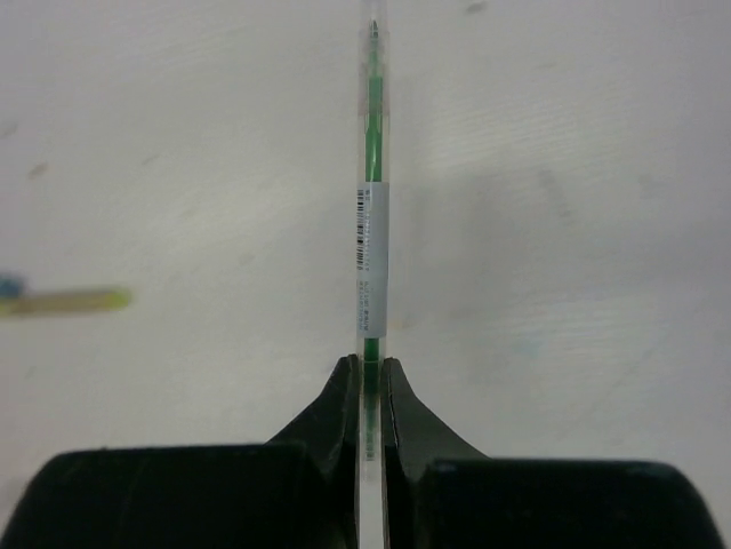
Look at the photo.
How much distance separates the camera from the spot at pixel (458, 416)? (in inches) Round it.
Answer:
9 in.
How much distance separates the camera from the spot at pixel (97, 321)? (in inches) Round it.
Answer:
11 in.
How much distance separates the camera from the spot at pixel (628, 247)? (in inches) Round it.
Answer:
8 in.
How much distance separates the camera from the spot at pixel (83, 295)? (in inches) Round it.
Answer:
11 in.
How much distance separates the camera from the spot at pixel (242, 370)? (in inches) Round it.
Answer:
10 in.
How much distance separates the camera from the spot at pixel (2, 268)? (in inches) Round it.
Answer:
11 in.
